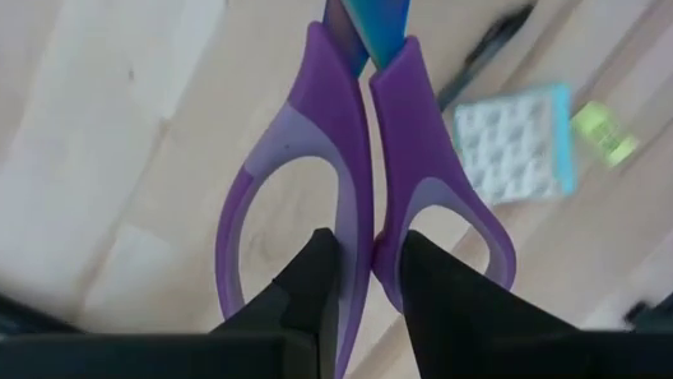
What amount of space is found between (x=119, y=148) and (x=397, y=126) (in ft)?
0.898

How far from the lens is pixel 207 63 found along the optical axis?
27.7cm

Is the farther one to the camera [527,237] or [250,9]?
[527,237]

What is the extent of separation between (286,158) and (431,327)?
0.147ft

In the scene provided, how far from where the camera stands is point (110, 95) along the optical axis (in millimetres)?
284

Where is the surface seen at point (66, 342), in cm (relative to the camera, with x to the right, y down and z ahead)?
(-2.3, 1.3, 3.6)

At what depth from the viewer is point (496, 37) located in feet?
0.881

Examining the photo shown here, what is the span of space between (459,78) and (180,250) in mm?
248

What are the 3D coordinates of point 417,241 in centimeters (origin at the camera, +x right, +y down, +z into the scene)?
(1.9, 1.2, 9.8)

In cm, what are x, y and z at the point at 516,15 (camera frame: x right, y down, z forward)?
(11.9, -11.4, 26.8)

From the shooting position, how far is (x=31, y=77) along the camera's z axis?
0.279 metres

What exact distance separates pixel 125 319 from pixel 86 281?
4.6cm

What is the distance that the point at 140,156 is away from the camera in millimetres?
300

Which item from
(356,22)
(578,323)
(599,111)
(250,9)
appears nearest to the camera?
(356,22)

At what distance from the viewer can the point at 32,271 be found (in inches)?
13.15

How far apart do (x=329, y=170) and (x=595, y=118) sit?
192 millimetres

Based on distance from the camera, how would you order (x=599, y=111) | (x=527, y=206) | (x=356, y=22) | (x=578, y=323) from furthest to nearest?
(x=578, y=323), (x=527, y=206), (x=599, y=111), (x=356, y=22)

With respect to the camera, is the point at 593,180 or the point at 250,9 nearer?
the point at 250,9

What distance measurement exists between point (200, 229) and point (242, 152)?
0.072 meters

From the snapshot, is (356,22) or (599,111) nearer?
(356,22)

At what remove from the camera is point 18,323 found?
1.098ft

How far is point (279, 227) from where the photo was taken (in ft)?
1.058

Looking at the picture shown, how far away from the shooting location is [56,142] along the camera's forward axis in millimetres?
296
